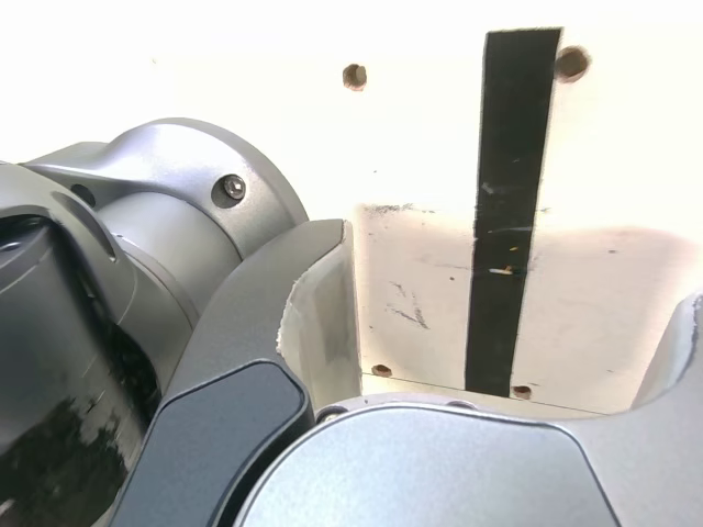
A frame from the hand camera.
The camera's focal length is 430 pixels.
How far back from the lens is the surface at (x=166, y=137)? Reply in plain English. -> The z-distance from the camera to the surface at (x=166, y=137) is 0.159 metres.
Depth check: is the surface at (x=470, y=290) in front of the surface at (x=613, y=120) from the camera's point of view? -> nope
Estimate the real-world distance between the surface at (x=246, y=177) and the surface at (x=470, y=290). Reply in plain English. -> The vector from the surface at (x=246, y=177) to the surface at (x=470, y=290) has a length of 0.097 metres.
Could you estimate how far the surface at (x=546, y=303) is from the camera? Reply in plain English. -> By my estimate, the surface at (x=546, y=303) is 0.164 metres from the camera.
